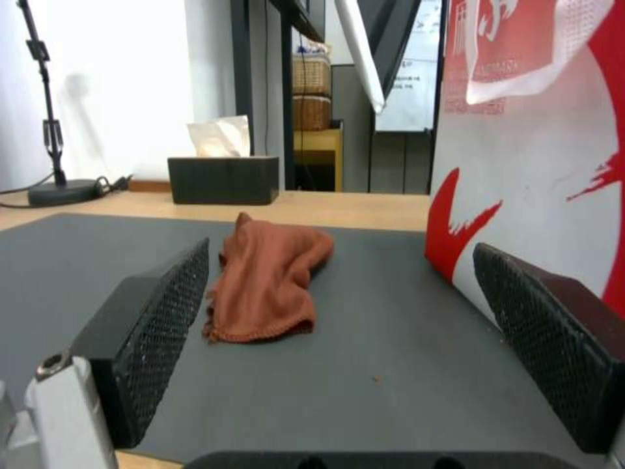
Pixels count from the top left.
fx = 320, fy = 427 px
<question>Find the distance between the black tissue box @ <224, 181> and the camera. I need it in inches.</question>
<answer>27.1 inches</answer>
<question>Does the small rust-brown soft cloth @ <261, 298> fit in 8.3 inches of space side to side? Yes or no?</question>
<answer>yes</answer>
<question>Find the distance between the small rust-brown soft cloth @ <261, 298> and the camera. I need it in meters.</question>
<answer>0.285 meters</answer>
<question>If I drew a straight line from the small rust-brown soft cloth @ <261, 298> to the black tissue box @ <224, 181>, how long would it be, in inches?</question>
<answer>17.6 inches</answer>
